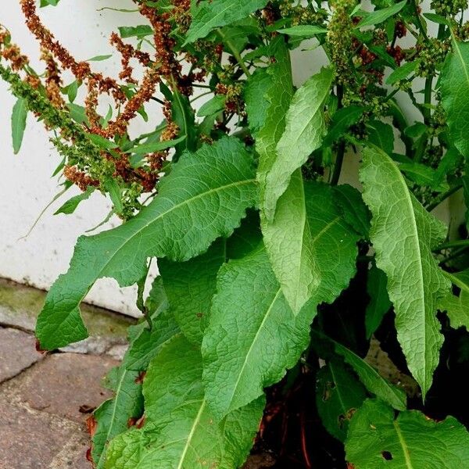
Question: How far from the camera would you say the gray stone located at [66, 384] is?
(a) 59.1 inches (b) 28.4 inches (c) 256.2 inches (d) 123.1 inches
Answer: a

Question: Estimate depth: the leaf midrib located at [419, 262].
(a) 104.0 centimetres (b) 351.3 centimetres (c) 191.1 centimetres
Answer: a

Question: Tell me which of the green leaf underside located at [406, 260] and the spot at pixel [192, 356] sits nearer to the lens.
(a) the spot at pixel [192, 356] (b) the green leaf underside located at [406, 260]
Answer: b

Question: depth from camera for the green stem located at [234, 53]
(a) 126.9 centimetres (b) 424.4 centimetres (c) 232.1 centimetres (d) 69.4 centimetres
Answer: a

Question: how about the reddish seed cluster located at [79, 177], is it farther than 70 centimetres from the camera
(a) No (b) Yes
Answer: b

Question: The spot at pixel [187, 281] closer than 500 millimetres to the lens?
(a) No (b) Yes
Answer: a

